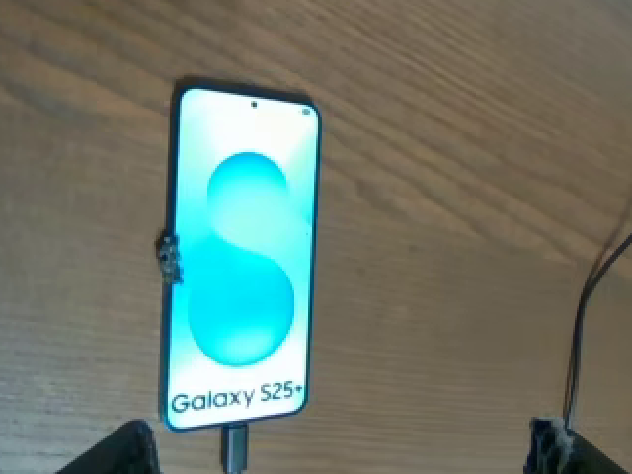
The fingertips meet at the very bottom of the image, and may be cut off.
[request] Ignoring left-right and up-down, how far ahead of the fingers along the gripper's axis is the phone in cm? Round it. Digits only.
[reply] 21
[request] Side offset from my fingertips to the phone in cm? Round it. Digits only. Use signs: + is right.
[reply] -5
